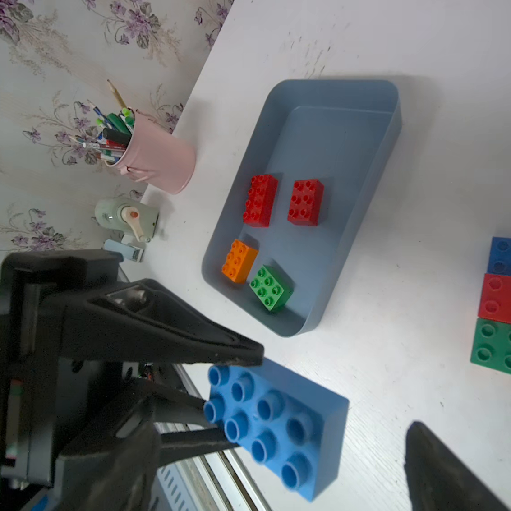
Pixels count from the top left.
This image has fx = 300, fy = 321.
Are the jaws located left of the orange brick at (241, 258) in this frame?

No

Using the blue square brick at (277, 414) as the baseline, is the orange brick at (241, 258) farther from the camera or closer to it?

Farther

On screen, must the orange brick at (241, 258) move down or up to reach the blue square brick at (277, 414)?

Down

